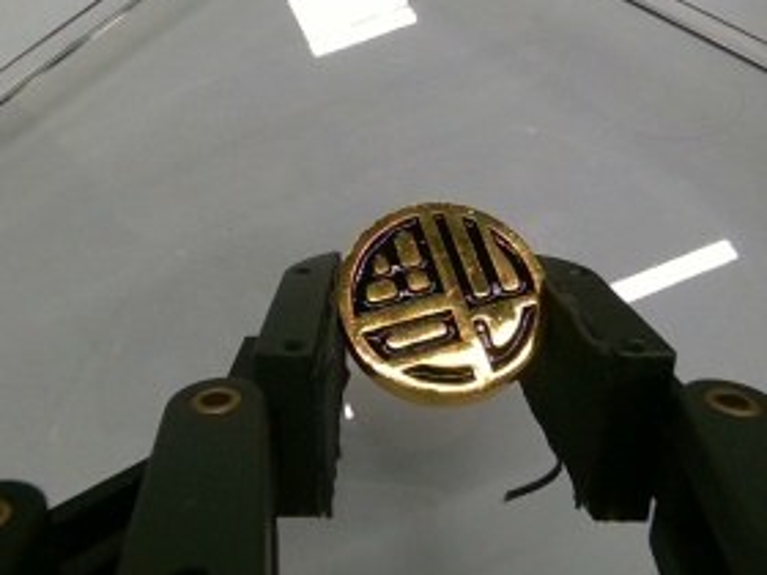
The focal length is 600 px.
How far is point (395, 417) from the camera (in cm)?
13.5
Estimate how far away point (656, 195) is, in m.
0.167
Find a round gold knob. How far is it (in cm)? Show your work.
Location: (442, 277)
Edge pixels: (338, 303), (541, 303)
Span in the image = 541 - 338 = 203 px
True span ≈ 2.8 cm
Depth = focal length * true span / span in the image = 600 * 2.8 / 203 = 8.3 cm
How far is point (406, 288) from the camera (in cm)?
8.4
